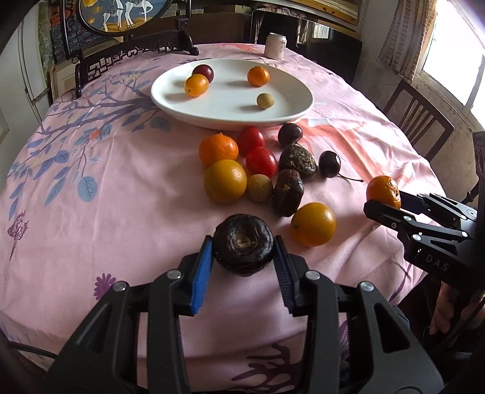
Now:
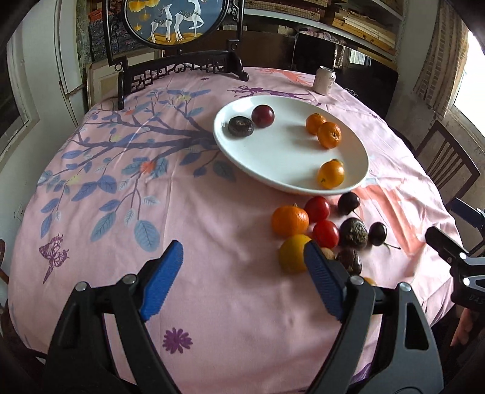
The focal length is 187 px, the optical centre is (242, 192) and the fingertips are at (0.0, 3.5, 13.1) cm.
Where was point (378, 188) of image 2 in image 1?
[331, 128]
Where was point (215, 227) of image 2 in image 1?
[145, 169]
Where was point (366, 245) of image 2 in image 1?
[315, 174]
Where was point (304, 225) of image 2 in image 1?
[231, 151]
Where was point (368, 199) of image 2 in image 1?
[318, 136]
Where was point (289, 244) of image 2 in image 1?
[213, 170]
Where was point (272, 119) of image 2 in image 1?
[212, 76]
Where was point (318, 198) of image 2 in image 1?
[250, 128]
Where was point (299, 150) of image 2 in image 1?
[236, 95]
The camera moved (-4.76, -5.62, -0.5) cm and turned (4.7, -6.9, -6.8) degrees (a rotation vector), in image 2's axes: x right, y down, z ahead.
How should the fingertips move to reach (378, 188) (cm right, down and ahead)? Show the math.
Same point in image 1: (331, 128)
Lens distortion: too large to triangulate
Estimated depth ≈ 25.2 cm
Right of the camera ≈ 22.8 cm
Down from the camera ≈ -0.5 cm
From the fingertips = (right, down, depth) - fingertips = (22.8, -0.5, 25.2) - (0.0, 3.5, 13.1) = (22.8, -4.0, 12.1) cm
Is that point where the fingertips would close? no
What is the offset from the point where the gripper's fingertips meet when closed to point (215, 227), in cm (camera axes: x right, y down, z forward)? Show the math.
Same point in image 1: (145, 169)
Lens distortion: too large to triangulate
Estimated depth ≈ 19.3 cm
Right of the camera ≈ -2.9 cm
Down from the camera ≈ 3.8 cm
From the fingertips = (right, down, depth) - fingertips = (-2.9, 3.8, 19.3) - (0.0, 3.5, 13.1) = (-2.9, 0.3, 6.2) cm
Is that point where the fingertips would close? no
